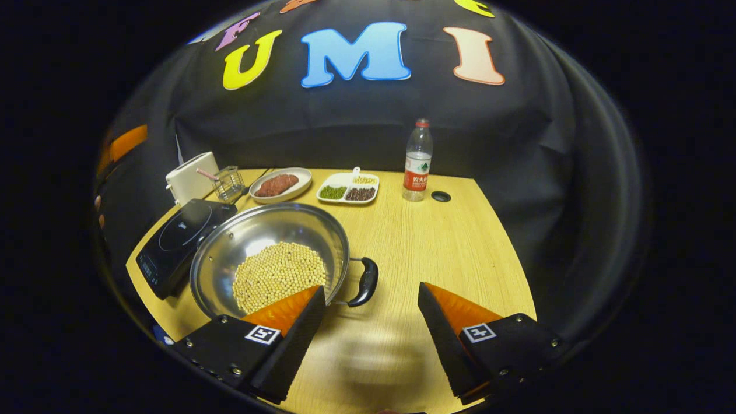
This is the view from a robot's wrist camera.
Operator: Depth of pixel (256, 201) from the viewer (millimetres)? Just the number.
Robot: 471
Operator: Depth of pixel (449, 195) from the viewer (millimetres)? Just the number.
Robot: 482
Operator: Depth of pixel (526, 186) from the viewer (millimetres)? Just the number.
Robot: 502
